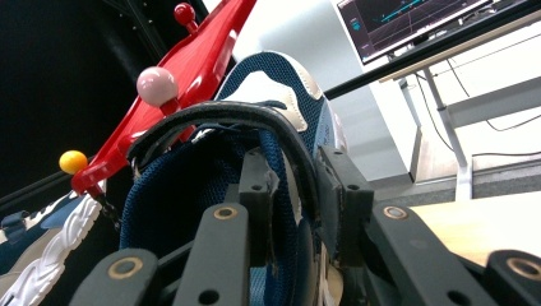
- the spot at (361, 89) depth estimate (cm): 159.6
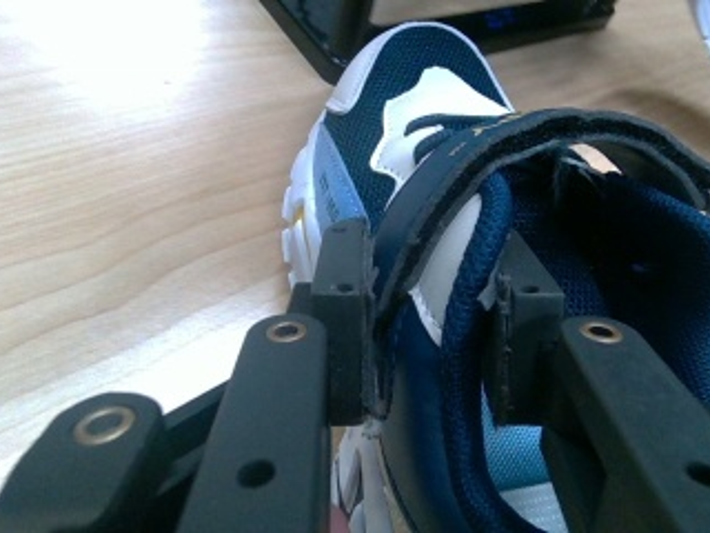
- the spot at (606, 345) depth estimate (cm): 6.8
